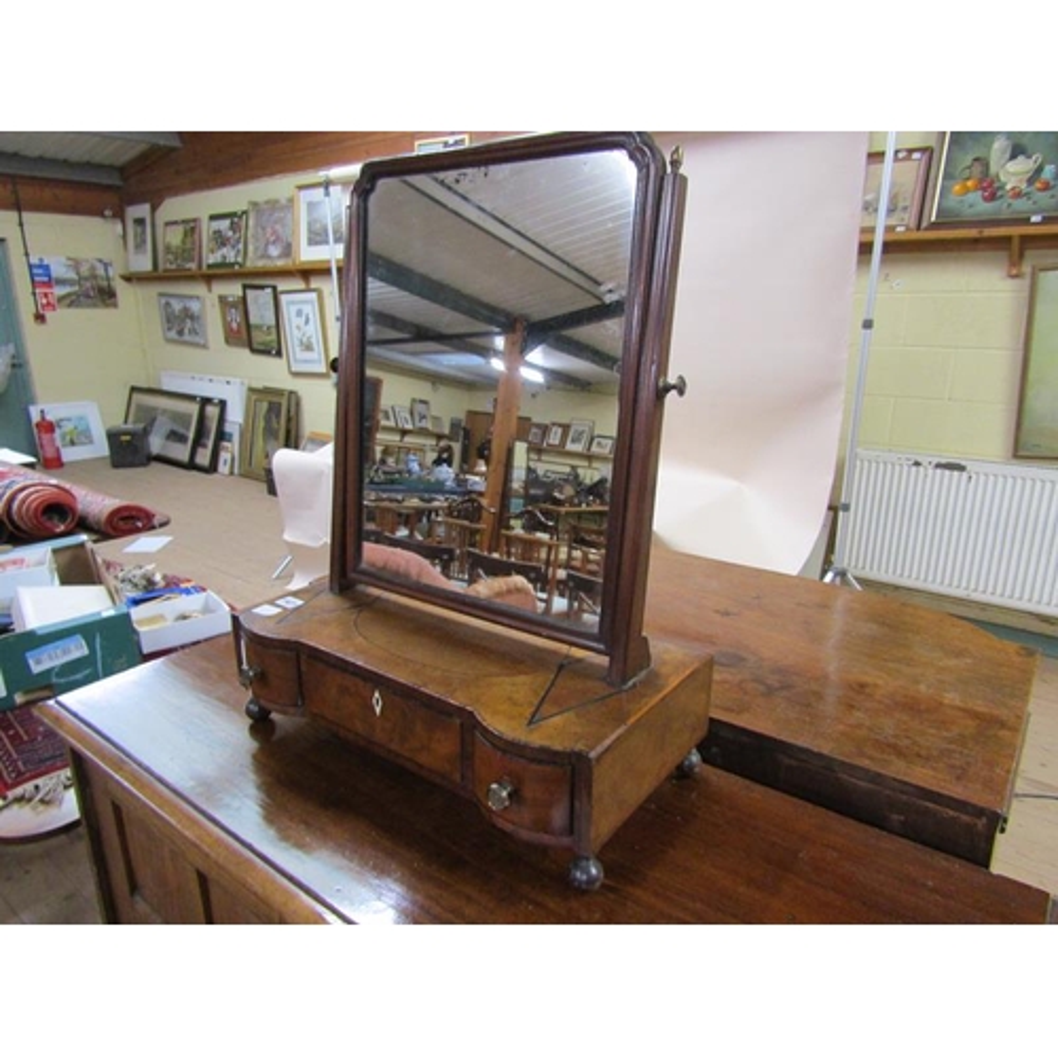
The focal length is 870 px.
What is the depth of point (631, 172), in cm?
76.7
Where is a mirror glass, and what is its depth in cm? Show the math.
Location: (496, 375)
Opposite edges: (483, 612), (508, 151)
Size in pixels = √((508 − 483)² + (612 − 151)²) = 462 px
Real size ≈ 48.3 cm
Depth = focal length × real size ÷ size in pixels = 870 × 48.3 ÷ 462 = 91.0 cm
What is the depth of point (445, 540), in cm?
96.3
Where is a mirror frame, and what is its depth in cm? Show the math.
Location: (631, 392)
Opposite edges: (530, 633), (555, 134)
Size in pixels = √((555 − 530)² + (633 − 134)²) = 500 px
Real size ≈ 45.2 cm
Depth = focal length × real size ÷ size in pixels = 870 × 45.2 ÷ 500 = 78.6 cm
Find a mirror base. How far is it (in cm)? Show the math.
Location: (485, 709)
Opposite edges: (235, 633), (680, 764)
Size in pixels = √((680 − 235)² + (764 − 633)²) = 464 px
Real size ≈ 42.0 cm
Depth = focal length × real size ÷ size in pixels = 870 × 42.0 ÷ 464 = 78.8 cm
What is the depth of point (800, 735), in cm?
89.5
